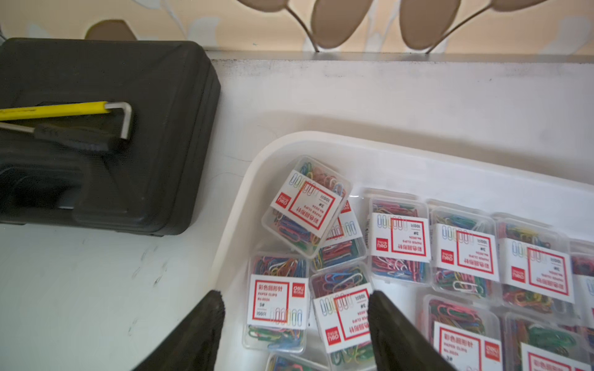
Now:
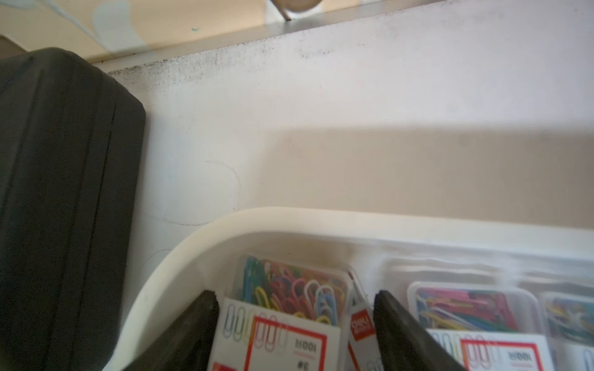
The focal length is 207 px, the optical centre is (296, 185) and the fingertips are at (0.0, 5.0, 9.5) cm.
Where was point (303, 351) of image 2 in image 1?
[323, 200]
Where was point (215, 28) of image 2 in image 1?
[269, 46]
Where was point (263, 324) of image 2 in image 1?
[309, 185]
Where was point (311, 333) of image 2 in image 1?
[329, 195]
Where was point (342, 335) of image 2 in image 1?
[341, 200]
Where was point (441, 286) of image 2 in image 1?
[387, 202]
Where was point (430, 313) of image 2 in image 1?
[378, 210]
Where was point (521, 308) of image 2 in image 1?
[422, 212]
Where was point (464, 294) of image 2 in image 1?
[397, 206]
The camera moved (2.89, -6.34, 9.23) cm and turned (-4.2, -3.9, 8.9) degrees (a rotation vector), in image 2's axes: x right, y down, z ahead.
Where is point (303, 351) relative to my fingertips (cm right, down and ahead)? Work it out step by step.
Same point in image 1: (323, 200)
Lens distortion: small
Without the rotation = (323, 200) rotated by (4.2, 3.9, -8.9) degrees = (338, 179)
Shift in y = 179 - 351 = -172 px
Pixels from centre = 179 - 185 = -6 px
Depth = (focal length * move down - pixels from centre * move ahead) / shift = (207 * (-6.34) - (-6) * 9.23) / (-172) = (-1312.38 - (-55.38)) / (-172) = -1257 / (-172) = 7.3 cm
Right of the camera: about 0.3 cm
Down from the camera: about 5.5 cm
From the fingertips = (right, down, depth) - fingertips = (0.3, 5.5, 7.3) - (0.0, 5.0, 9.5) = (0.3, 0.5, -2.2) cm
If I closed now, would that point be between the fingertips? yes
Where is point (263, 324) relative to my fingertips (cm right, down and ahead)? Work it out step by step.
Same point in image 1: (309, 185)
Lens distortion: small
Without the rotation = (309, 185) rotated by (4.2, 3.9, -8.9) degrees = (322, 167)
Shift in y = 167 - 324 = -157 px
Pixels from centre = 167 - 185 = -18 px
Depth = (focal length * move down - pixels from centre * move ahead) / shift = (207 * (-6.34) - (-18) * 9.23) / (-157) = (-1312.38 - (-166.14)) / (-157) = -1146.24 / (-157) = 7.3 cm
Right of the camera: about -1.1 cm
Down from the camera: about 4.6 cm
From the fingertips = (right, down, depth) - fingertips = (-1.1, 4.6, 7.3) - (0.0, 5.0, 9.5) = (-1.1, -0.4, -2.2) cm
If I closed now, would that point be between the fingertips? maybe
